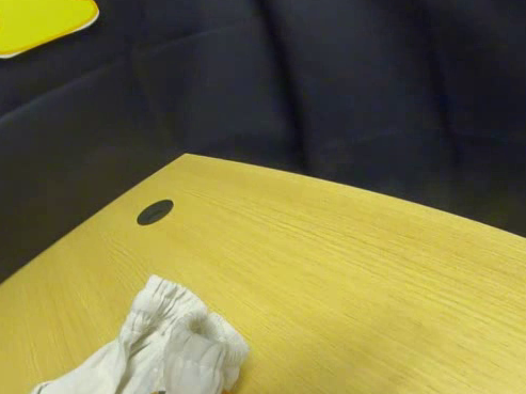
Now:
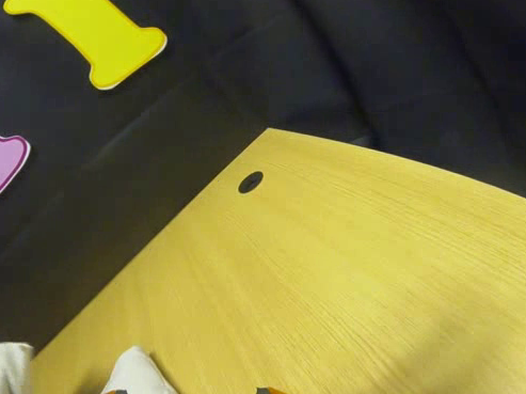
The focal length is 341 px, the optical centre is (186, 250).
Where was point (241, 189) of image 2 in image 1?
[141, 220]
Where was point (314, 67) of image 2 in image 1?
[259, 87]
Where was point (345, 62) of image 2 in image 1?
[298, 86]
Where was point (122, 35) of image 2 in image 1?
[48, 0]
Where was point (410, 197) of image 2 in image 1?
[397, 242]
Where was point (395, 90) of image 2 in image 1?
[350, 126]
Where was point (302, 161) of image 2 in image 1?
[227, 190]
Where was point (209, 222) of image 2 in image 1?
[90, 256]
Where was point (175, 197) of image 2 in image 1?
[50, 218]
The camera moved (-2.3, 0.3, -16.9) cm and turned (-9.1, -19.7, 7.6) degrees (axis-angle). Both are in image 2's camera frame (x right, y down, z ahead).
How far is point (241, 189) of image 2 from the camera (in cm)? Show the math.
Same point in image 1: (141, 220)
Lens distortion: too large to triangulate
Depth by eye ~ 62.4 cm
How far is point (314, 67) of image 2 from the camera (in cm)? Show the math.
Same point in image 1: (259, 87)
Lens distortion: too large to triangulate
Depth by eye ~ 56.4 cm
